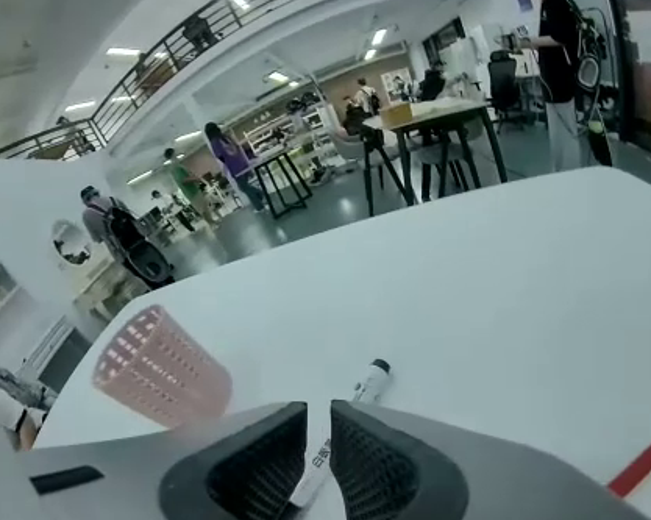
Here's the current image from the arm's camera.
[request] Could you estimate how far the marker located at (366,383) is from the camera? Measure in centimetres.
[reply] About 15.4 cm.
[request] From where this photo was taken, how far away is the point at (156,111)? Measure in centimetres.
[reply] About 357.2 cm.
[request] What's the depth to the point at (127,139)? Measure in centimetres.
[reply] About 370.3 cm.
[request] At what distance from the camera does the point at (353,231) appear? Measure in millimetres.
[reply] About 363 mm.
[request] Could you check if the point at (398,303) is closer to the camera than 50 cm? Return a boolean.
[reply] True
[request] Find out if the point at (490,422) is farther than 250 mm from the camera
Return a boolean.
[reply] False
